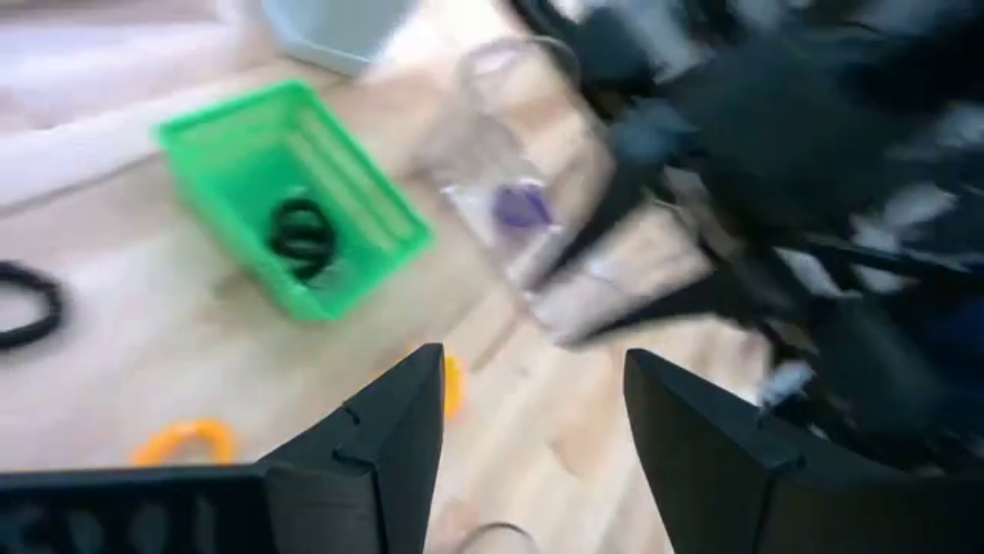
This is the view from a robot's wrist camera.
Which side of the black spring keychain near (302, 240) do I put my fingers on to slide it closer to the gripper, right or left, in the camera view?
left
Does the left side of the frame lie nearer to the black spring keychain near (302, 240) than the right side does?
yes
After a quarter turn clockwise of the image, which of the black spring keychain near (302, 240) or the orange keychain near (200, 430) lies closer to the left edge?
the orange keychain
If the orange keychain near (200, 430) were pushed to the right in the image, would it end up nearer the photo's centre?
yes
